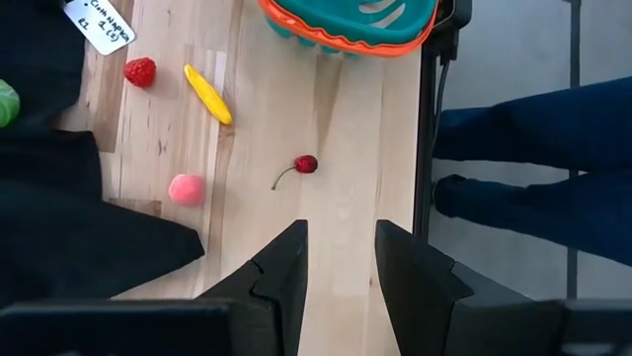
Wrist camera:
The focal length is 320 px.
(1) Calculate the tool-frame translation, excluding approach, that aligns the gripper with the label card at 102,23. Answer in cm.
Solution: You'd move 20.7 centimetres to the left and 9.2 centimetres up.
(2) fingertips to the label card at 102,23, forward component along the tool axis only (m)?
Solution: Approximately 0.221 metres.
